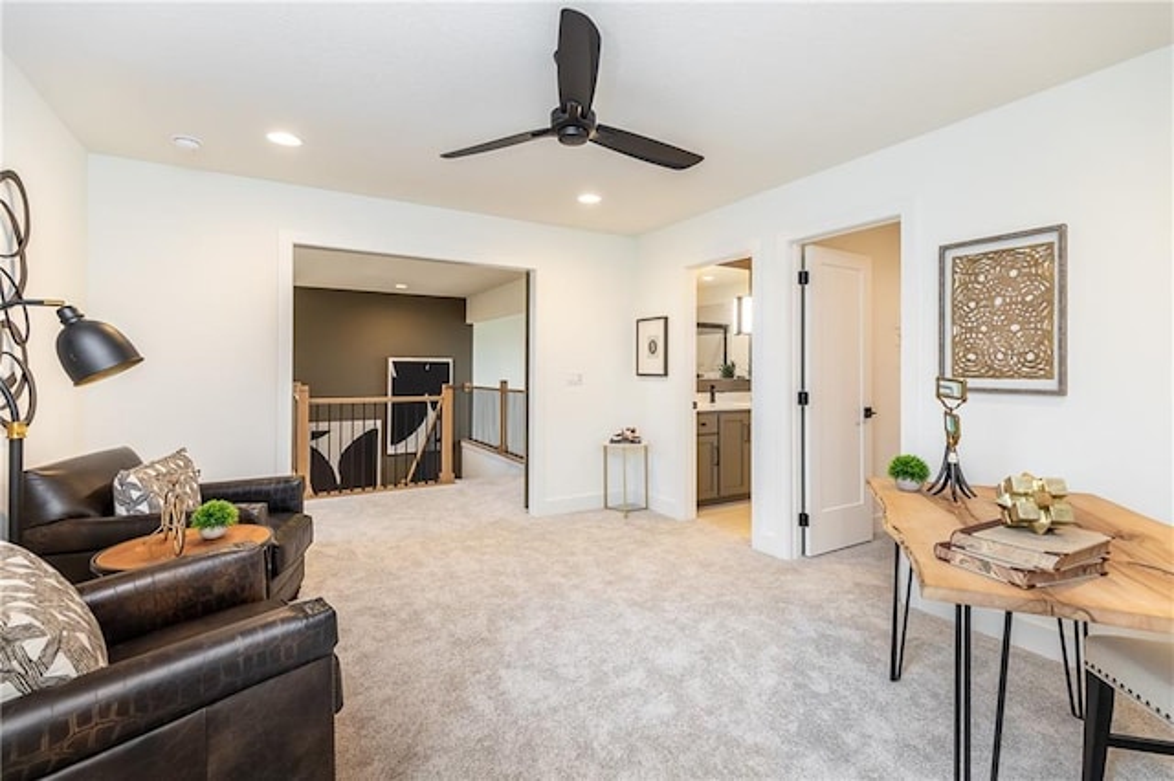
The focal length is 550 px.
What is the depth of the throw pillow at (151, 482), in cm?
241.0
